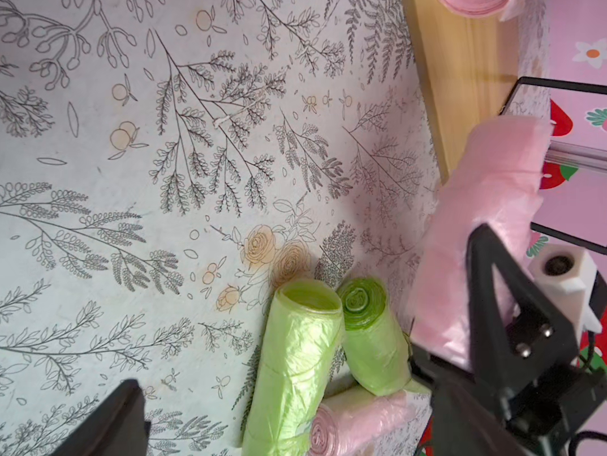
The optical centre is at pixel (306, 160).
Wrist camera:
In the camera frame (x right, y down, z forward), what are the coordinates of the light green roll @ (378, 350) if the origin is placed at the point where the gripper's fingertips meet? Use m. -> (0.073, 0.091, 0.238)
